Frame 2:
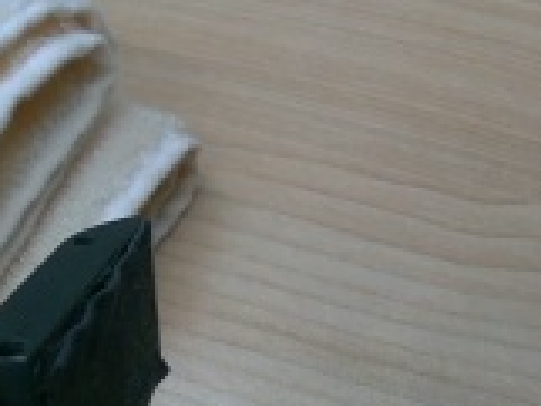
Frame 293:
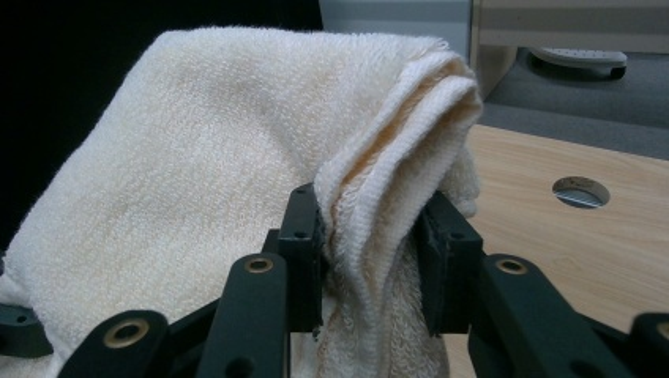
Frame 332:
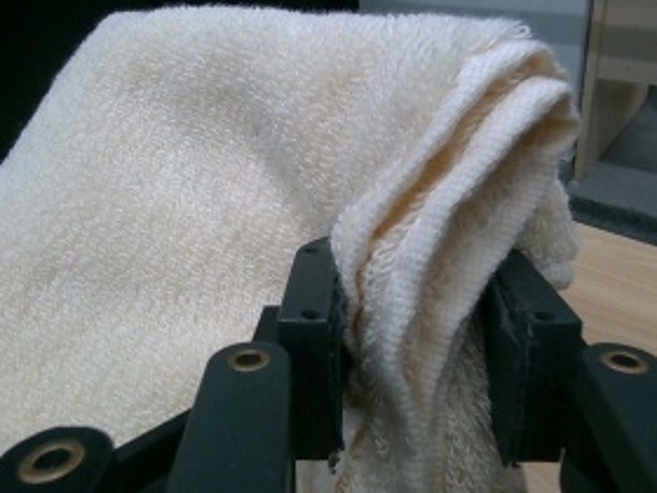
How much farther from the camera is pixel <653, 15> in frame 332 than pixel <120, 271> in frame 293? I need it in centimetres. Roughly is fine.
101 centimetres.
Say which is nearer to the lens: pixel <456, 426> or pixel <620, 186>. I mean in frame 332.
Pixel <456, 426>.
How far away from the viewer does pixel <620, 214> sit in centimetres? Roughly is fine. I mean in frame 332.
135 centimetres.
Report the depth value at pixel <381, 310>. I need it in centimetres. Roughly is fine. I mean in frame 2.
16 centimetres.
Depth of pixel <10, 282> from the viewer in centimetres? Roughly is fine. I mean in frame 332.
12 centimetres.
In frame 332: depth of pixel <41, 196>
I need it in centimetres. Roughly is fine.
13 centimetres.
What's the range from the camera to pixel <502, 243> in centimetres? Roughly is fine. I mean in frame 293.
33 centimetres.
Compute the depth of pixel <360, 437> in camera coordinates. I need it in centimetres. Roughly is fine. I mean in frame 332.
9 centimetres.
